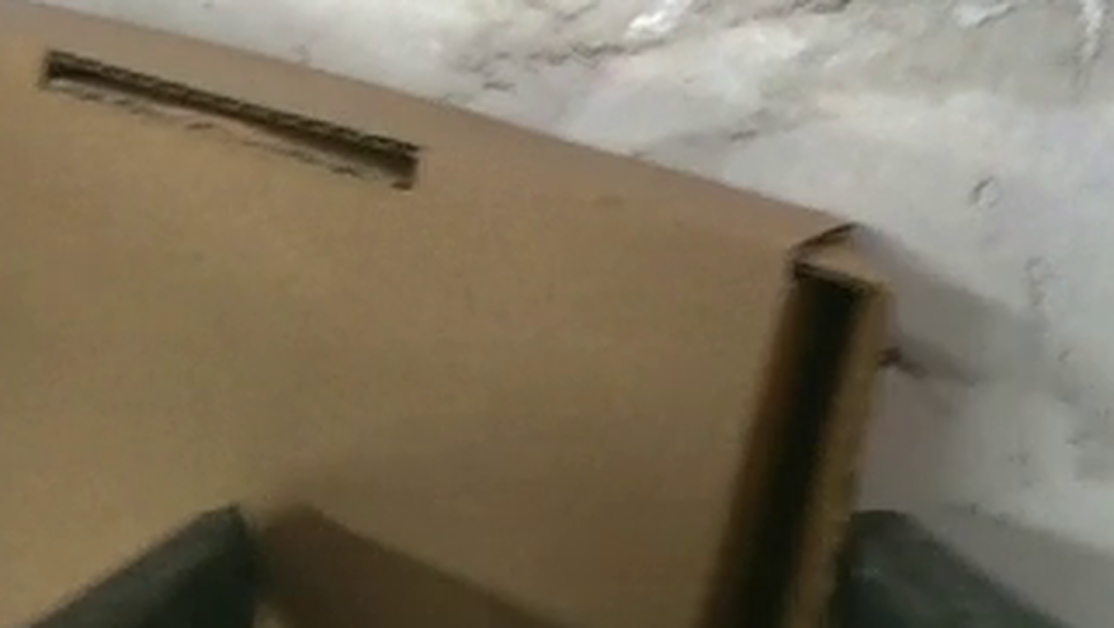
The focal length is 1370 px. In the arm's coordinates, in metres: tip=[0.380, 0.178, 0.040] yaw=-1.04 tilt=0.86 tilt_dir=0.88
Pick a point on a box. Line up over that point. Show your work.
Box: at (525, 393)
Where the gripper would land: (544, 535)
Error right in the picture ≈ 0.004 m
Error up in the picture ≈ 0.016 m
Picture right, in the arm's axes = (cos(yaw), sin(yaw)) = (cos(-1.04), sin(-1.04)) = (0.506, -0.862)
Picture up, in the arm's axes = (-sin(yaw), cos(yaw)) = (0.862, 0.506)
Move = error right × picture right + error up × picture up = 0.004 × (0.506, -0.862) + 0.016 × (0.862, 0.506) = (0.016, 0.005) m
Target = tip + move = (0.380, 0.178) + (0.016, 0.005) = (0.396, 0.183) m
Distance to move = √(0.016² + 0.005²) = 0.017 m
Lined up before moving (within 0.02 m)? 0.017 < 0.02, so yes
